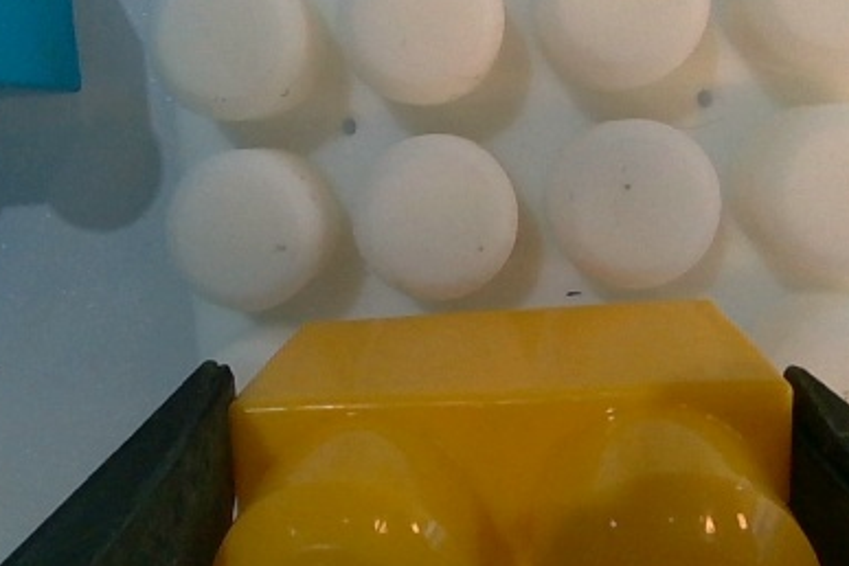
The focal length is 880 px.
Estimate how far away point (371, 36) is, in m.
0.133
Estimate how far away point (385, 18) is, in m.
0.133
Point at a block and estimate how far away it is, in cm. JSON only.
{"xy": [463, 483], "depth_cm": 9.0}
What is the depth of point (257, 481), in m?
0.092
